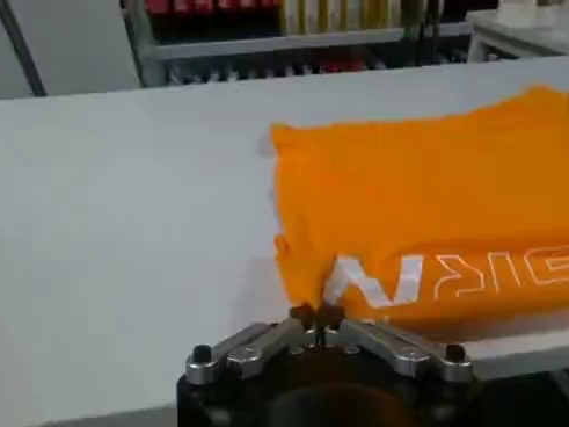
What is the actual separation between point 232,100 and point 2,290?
16.77 inches

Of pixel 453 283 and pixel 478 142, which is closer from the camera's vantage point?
pixel 453 283

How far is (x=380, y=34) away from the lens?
1.34 m

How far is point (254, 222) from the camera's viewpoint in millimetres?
348

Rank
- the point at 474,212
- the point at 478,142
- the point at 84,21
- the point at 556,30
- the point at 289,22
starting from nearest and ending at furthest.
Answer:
the point at 474,212 → the point at 478,142 → the point at 556,30 → the point at 289,22 → the point at 84,21

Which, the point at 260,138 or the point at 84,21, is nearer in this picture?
the point at 260,138

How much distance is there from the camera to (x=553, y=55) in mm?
888

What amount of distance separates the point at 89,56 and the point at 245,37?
3.079ft

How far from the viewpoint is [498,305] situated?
9.34 inches

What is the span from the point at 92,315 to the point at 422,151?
0.36 meters

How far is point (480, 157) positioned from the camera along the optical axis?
41.2 centimetres

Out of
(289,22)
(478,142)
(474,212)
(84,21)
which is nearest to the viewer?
(474,212)

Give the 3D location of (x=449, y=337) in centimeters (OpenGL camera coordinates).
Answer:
(10.3, -7.8, -23.6)

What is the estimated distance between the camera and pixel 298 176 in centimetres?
38.5

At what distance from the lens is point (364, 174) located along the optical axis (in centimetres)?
38.7

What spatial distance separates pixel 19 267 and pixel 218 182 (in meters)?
0.19

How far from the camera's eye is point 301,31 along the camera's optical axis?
4.368ft

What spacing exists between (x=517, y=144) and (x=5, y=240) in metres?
0.53

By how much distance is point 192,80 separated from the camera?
4.863 ft

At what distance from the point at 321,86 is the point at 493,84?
28.3cm

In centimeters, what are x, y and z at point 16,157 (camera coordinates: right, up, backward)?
(-34.0, 7.1, -49.1)

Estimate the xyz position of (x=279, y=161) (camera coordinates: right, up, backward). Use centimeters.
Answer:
(-0.5, 5.6, -41.6)
